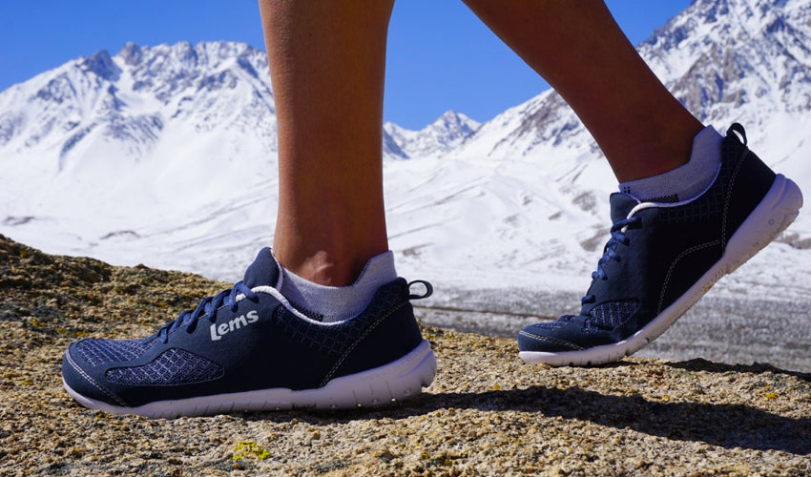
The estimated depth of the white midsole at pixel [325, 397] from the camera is 820 mm.
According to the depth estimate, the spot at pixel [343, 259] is 808 mm from the camera.
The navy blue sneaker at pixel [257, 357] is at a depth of 815 mm.
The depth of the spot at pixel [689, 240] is 908 mm.
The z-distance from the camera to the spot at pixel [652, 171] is 904 mm.
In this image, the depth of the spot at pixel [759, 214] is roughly 901 mm.
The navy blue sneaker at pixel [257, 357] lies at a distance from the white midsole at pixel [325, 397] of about 61 mm.
